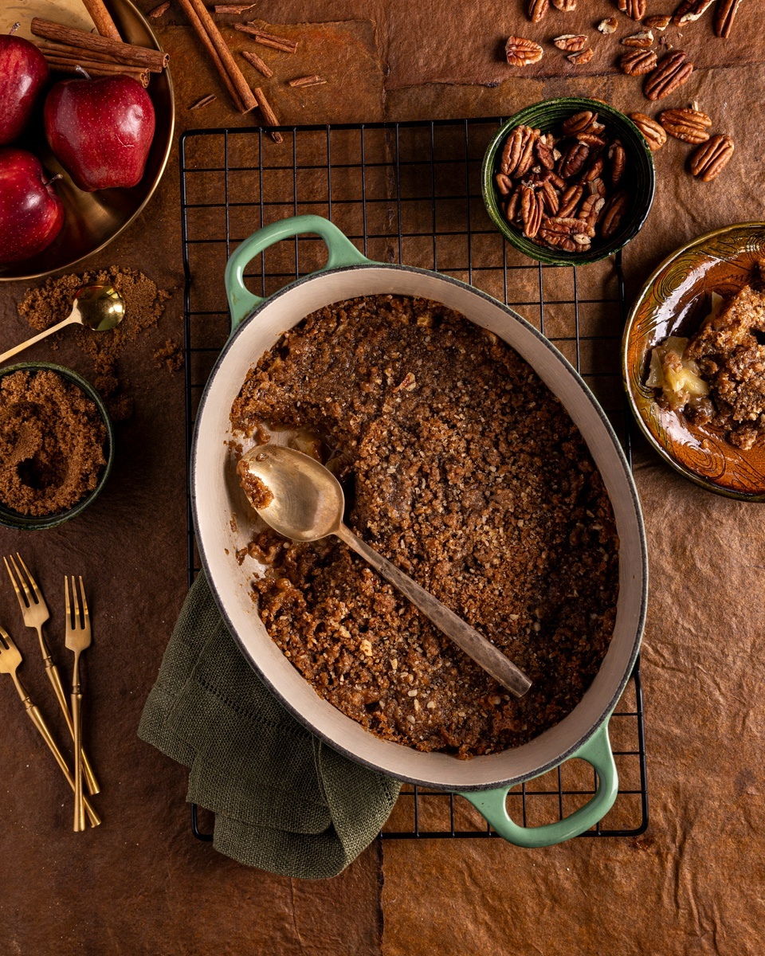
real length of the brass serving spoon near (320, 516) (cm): 21.5
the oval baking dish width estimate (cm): 23.6
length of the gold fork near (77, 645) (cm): 16.3
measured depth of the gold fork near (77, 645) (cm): 66.0
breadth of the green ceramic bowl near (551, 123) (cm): 9.9
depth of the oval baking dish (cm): 59.6
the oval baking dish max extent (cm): 37.4
